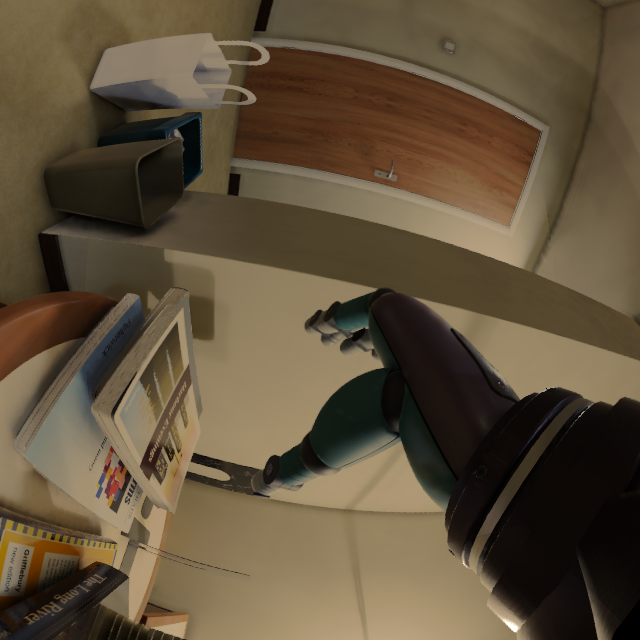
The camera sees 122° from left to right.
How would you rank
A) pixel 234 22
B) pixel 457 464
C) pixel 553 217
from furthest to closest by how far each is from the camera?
pixel 553 217, pixel 234 22, pixel 457 464

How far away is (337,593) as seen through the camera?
2.656 feet

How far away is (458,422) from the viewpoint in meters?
0.071

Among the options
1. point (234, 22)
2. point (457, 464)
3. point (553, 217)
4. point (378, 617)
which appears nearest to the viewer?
point (457, 464)

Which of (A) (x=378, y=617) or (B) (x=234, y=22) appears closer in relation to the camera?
(A) (x=378, y=617)

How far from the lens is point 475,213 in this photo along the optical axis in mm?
1801

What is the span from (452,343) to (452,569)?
4.798ft

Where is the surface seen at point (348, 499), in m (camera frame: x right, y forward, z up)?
(0.115, 1.061, -0.725)

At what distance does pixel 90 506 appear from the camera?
20.4 centimetres

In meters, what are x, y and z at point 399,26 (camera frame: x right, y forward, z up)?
(0.479, 1.143, 1.768)

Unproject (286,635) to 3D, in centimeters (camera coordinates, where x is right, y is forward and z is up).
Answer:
(-11.9, 63.8, -112.3)

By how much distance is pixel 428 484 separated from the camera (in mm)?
72

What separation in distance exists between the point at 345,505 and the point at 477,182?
2.037 meters

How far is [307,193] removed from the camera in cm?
183.8

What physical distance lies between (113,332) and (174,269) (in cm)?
31.1

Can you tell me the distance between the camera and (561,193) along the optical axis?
62.78 inches

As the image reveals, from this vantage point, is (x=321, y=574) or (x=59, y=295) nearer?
(x=59, y=295)

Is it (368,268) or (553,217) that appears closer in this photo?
(368,268)

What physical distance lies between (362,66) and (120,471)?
206.5 centimetres

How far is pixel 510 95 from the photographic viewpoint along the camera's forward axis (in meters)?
1.287

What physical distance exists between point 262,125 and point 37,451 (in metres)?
1.968

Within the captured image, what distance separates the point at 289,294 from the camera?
546 mm

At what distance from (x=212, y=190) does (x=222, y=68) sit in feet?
3.376
